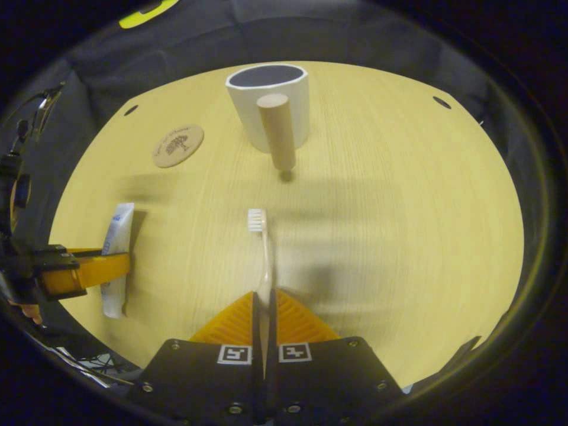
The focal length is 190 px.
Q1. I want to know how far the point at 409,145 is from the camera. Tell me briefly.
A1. Somewhere near 20.0 cm.

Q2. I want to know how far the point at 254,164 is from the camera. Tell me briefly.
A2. Somewhere near 21.0 cm.

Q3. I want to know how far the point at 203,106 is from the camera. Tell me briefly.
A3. Somewhere near 27.4 cm.

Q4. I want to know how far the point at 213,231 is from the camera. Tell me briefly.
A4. Somewhere near 18.3 cm.

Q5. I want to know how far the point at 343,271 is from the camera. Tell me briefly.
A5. Somewhere near 15.8 cm.

